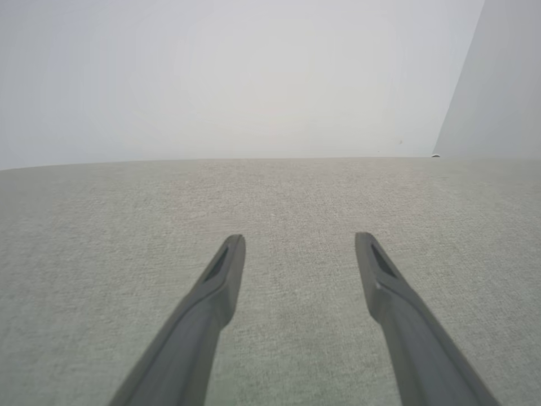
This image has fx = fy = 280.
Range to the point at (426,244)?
Roughly 9.6 inches from the viewpoint.
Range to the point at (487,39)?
Roughly 19.1 inches from the viewpoint.
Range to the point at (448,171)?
Roughly 14.5 inches from the viewpoint.
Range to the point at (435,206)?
Roughly 11.5 inches from the viewpoint.
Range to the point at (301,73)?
Roughly 21.2 inches from the viewpoint.
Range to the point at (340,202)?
Roughly 11.7 inches from the viewpoint.
